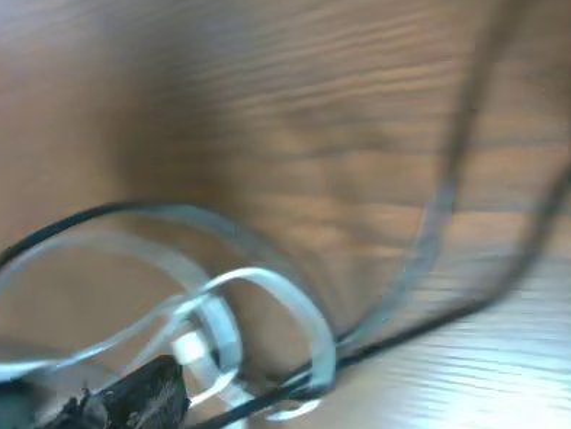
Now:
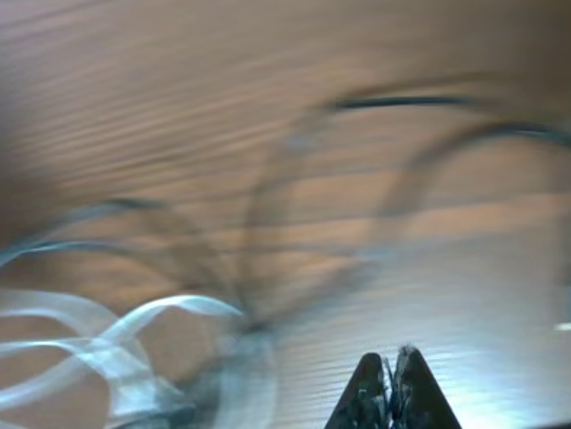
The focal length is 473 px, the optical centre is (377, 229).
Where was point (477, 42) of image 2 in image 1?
out of view
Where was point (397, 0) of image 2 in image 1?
out of view
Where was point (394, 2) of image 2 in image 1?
out of view
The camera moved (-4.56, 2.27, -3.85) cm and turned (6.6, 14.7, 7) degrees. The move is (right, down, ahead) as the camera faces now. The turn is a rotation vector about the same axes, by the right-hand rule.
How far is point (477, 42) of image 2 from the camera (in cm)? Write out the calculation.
Match in image 1: out of view, so can't triangulate
Estimated depth ≈ 24.4 cm
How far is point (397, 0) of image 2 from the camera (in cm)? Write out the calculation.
Match in image 1: out of view, so can't triangulate
Estimated depth ≈ 25.6 cm
